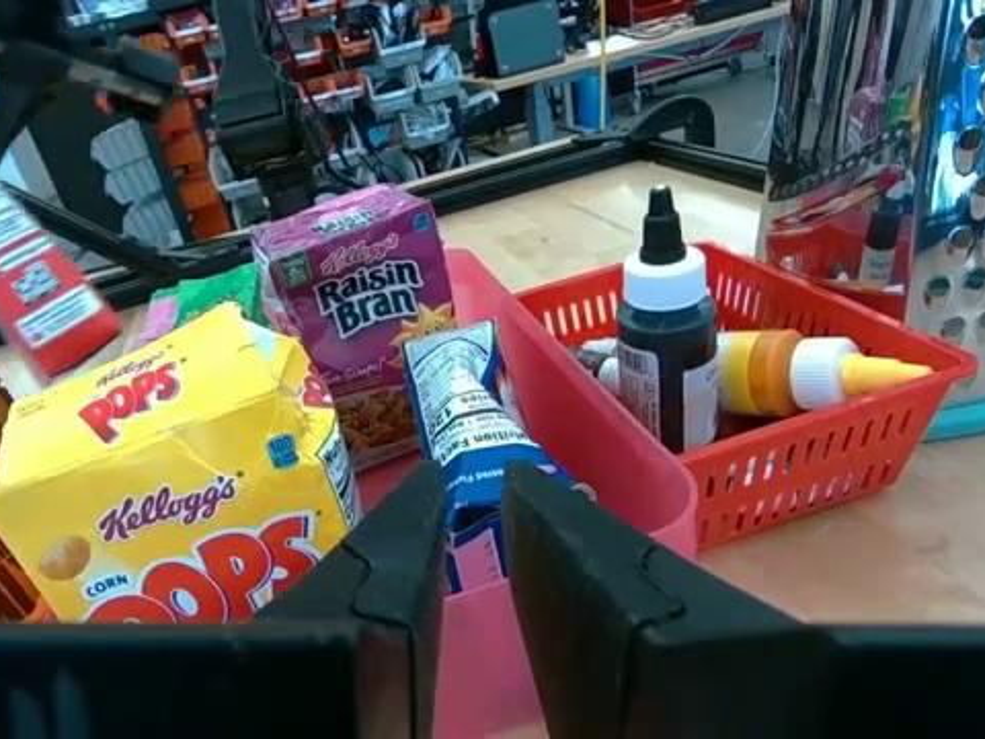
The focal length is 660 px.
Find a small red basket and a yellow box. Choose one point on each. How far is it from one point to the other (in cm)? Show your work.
Small red basket: at (823, 458), depth ~ 22.1 cm
Yellow box: at (171, 499), depth ~ 13.6 cm
Gap across the image ~ 18.9 cm
Depth gap = 22.1 - 13.6 = 8.5 cm
Distance = sqrt(gap across the image**2 + depth gap**2) = sqrt(18.9**2 + 8.5**2) = 20.7 cm
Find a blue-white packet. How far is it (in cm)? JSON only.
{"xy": [473, 438], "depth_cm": 18.9}
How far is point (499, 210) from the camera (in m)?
0.64
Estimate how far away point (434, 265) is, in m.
0.27
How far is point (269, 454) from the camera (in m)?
0.14
